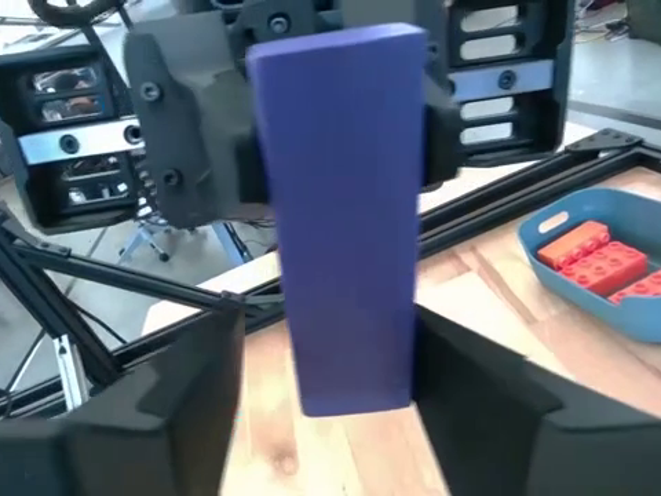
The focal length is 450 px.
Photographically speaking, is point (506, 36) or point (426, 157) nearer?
point (426, 157)

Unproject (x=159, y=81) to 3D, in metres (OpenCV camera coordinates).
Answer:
(-0.051, -0.049, 0.127)

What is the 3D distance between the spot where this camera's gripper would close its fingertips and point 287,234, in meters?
0.033

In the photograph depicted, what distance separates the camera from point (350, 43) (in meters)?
0.070

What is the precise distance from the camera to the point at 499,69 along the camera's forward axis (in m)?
0.168

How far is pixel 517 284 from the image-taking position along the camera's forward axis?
1.576 ft

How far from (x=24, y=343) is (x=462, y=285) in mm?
3176

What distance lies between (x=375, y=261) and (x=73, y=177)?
122 millimetres

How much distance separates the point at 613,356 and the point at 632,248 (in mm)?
124

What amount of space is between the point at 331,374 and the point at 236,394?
2.2 cm

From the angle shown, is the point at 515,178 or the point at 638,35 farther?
the point at 638,35

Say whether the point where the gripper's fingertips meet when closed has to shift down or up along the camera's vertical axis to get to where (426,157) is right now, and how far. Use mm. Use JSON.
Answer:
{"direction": "up", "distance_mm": 34}

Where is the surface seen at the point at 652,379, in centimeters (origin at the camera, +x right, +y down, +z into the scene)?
(23.6, 9.7, 35.0)

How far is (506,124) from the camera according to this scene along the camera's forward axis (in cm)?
17.7

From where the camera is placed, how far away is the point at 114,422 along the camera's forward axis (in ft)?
0.169

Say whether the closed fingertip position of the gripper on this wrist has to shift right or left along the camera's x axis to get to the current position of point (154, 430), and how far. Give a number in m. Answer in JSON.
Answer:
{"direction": "left", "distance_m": 0.021}

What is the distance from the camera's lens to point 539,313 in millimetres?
439

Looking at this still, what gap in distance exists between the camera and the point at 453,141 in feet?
0.268

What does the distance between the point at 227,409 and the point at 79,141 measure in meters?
0.119

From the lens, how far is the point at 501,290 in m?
0.483

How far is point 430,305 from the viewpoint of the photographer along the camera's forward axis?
0.502m

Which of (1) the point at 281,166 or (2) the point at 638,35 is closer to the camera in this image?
(1) the point at 281,166

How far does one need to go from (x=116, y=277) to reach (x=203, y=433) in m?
0.501

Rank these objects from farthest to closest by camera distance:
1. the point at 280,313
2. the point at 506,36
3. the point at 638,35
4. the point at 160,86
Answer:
the point at 638,35, the point at 280,313, the point at 506,36, the point at 160,86

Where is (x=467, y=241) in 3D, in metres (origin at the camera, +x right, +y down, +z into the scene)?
(0.169, -0.008, 0.573)

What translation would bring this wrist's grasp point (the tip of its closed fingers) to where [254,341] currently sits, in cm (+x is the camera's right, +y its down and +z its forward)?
(-9.9, 10.1, 45.4)

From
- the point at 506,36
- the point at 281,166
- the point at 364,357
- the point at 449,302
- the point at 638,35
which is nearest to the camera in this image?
the point at 281,166
